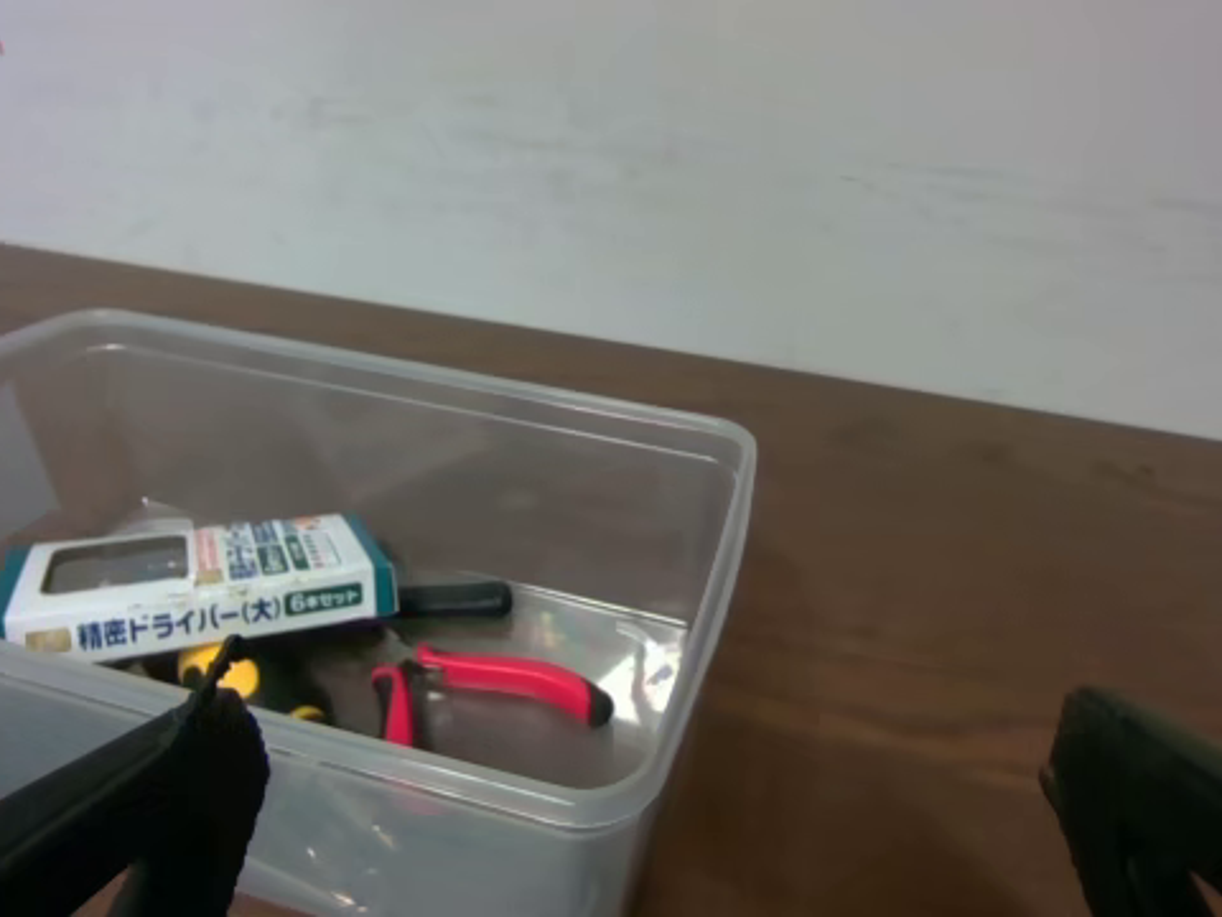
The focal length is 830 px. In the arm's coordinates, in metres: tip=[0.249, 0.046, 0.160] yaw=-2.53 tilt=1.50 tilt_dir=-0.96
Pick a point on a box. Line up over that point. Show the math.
Box: at (115, 421)
Where the gripper would land: below the picture
Offset right in the picture ≈ -0.250 m
Offset up in the picture ≈ 0.276 m
Picture right, in the arm's axes = (cos(yaw), sin(yaw)) = (cos(-2.53), sin(-2.53)) = (-0.819, -0.574)
Picture up, in the arm's axes = (-sin(yaw), cos(yaw)) = (0.574, -0.819)
Move = offset right × picture right + offset up × picture up = -0.250 × (-0.819, -0.574) + 0.276 × (0.574, -0.819) = (0.363, -0.083) m
Target = tip + move = (0.249, 0.046) + (0.363, -0.083) = (0.612, -0.037) m
Length of the move = √(0.363² + (-0.083)²) = 0.372 m
Lined up to begin with (within 0.02 m)? 0.372 ≥ 0.02, so no
